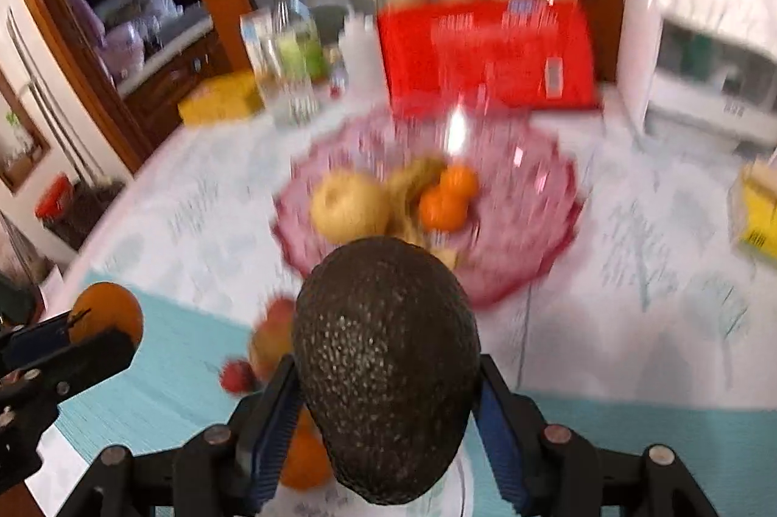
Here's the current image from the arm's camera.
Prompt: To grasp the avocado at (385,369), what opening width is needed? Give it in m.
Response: I'd put it at 0.050 m.

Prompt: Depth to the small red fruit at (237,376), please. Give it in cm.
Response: Around 28.2 cm.

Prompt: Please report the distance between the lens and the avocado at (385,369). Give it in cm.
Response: The depth is 8.4 cm.

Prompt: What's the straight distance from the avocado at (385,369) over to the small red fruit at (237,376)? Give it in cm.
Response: That's roughly 24.3 cm.

